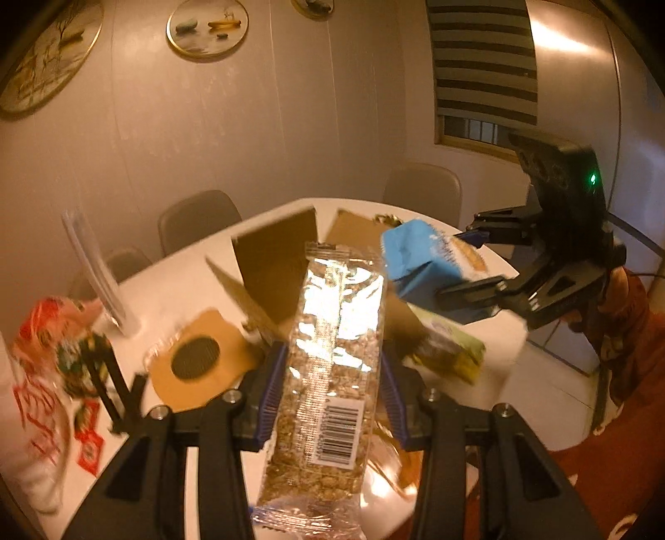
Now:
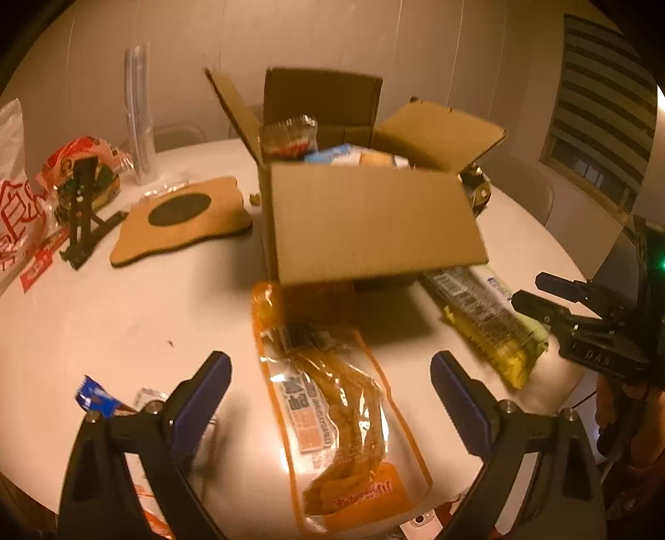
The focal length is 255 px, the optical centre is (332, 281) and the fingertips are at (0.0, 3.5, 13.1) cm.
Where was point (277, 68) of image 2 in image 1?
[238, 235]
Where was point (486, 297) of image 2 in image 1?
[436, 338]
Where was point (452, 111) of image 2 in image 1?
[375, 225]
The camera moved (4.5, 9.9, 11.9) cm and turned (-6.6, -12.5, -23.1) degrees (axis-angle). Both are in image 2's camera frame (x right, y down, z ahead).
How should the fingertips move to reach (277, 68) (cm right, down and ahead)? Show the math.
Same point in image 1: (238, 235)
Lens distortion: too large to triangulate
Depth ≈ 18.8 cm
Right of the camera ≈ -5.6 cm
Down from the camera ≈ -21.8 cm
From the fingertips = (right, down, depth) - fingertips = (-5.6, -21.8, 18.8) - (0.0, 3.5, 13.1) = (-5.6, -25.3, 5.7) cm
Between the fingers? no
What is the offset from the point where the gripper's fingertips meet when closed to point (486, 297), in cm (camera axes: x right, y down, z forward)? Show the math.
Same point in image 1: (436, 338)
Lens distortion: too large to triangulate
Depth ≈ 19.4 cm
Right of the camera ≈ 13.5 cm
Down from the camera ≈ 1.4 cm
From the fingertips = (right, down, depth) - fingertips = (13.5, 1.4, 19.4) - (0.0, 3.5, 13.1) = (13.5, -2.1, 6.3) cm
Between the fingers? no
